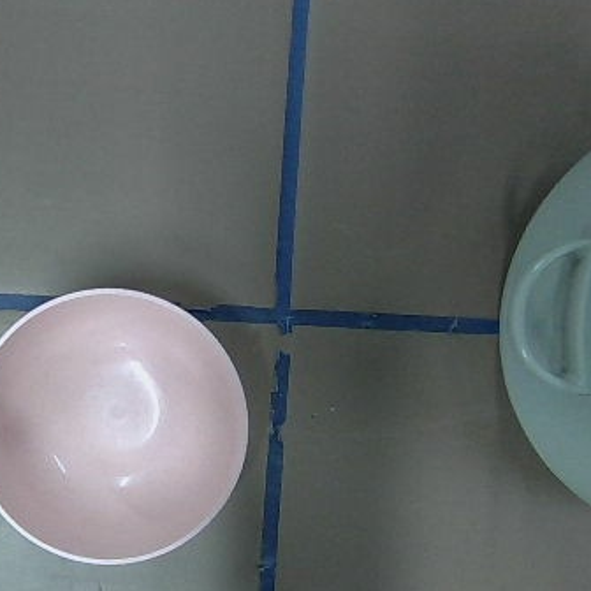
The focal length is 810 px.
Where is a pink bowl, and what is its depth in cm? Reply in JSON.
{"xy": [109, 419], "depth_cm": 49.4}
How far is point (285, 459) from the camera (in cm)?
50.5
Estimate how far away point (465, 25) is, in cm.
47.8
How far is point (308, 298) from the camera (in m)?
0.494
